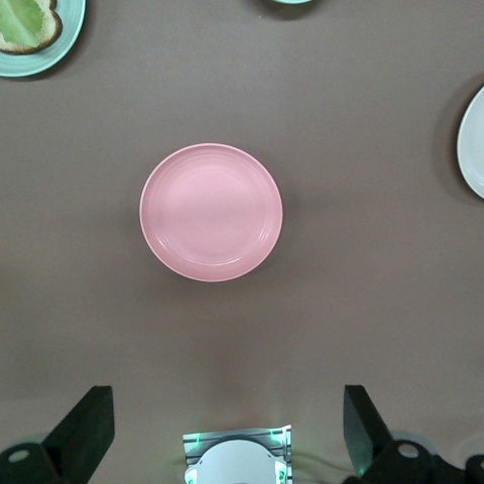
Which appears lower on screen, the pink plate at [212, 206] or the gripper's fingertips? the gripper's fingertips
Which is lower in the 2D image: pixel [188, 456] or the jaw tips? pixel [188, 456]
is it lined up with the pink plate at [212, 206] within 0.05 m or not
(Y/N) N
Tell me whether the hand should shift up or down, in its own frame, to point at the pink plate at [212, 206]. up
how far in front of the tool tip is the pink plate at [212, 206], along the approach 40.8 cm
